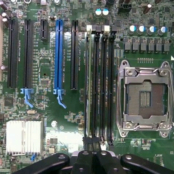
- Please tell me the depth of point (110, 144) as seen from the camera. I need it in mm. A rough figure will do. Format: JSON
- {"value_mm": 185}
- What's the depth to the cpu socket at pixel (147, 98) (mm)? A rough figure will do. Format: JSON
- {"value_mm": 192}
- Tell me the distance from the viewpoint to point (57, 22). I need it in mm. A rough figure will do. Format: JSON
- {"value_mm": 185}
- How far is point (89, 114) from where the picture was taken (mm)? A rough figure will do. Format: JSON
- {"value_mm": 186}
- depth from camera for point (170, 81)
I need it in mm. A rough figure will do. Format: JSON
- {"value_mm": 192}
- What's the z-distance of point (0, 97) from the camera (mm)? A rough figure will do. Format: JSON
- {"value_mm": 189}
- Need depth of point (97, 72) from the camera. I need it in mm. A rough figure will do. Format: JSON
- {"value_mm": 192}
